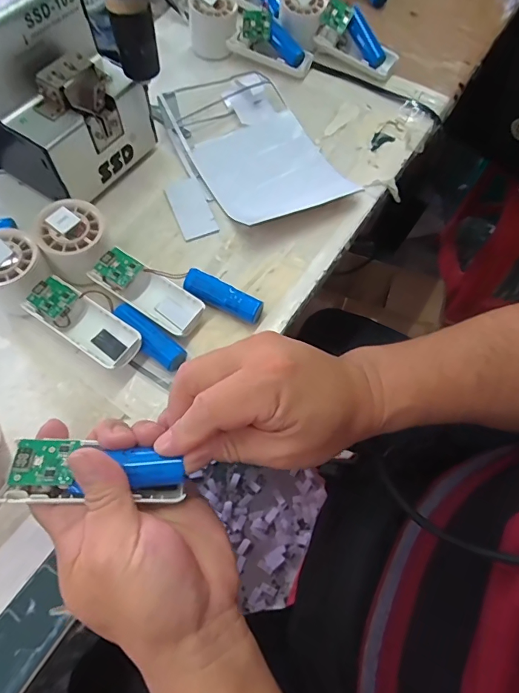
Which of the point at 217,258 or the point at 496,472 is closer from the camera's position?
the point at 496,472

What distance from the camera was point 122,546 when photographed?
0.21 meters

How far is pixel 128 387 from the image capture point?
356 millimetres

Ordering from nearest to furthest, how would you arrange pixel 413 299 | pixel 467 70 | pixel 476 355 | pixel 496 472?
pixel 476 355 < pixel 496 472 < pixel 467 70 < pixel 413 299

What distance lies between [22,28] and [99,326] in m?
0.25

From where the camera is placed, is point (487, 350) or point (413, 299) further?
point (413, 299)

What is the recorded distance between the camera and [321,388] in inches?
9.17

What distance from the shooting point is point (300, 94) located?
528 mm

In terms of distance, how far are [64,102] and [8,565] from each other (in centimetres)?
37.2

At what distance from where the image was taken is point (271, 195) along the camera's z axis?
0.44m

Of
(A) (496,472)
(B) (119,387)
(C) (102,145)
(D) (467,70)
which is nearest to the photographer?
(A) (496,472)

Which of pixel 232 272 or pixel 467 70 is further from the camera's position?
pixel 467 70

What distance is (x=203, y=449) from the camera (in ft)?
0.81

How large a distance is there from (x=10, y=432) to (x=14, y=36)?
1.045 ft

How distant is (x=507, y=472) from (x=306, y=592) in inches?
7.67

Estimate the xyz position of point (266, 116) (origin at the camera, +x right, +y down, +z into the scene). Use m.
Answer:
(0.008, -0.260, 0.492)

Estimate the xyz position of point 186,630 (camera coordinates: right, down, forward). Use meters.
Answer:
(-0.036, 0.142, 0.215)

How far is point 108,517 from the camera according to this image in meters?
0.22

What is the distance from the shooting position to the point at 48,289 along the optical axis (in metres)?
0.35

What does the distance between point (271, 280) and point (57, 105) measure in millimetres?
239

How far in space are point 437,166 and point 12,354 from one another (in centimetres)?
138.6

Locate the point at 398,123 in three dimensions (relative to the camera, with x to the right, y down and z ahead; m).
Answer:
(0.158, -0.254, 0.493)

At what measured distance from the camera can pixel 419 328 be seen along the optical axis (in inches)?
37.45
